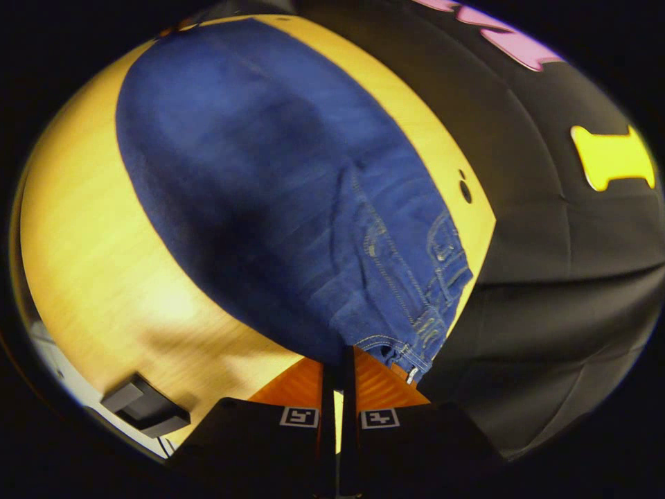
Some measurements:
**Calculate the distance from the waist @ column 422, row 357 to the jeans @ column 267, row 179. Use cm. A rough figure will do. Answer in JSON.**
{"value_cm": 22}

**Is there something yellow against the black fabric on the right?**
Yes, there is a bright yellow shape there.

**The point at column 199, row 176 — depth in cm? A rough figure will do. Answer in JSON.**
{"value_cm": 12}

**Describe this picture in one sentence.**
A wide-angle view past a gripper shows blue jeans lying on a light wooden surface, with black fabric to the right.

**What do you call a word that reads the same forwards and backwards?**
It is called a palindrome.

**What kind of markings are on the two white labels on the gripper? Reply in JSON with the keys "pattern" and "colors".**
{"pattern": "blocky square marker", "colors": ["black", "white"]}

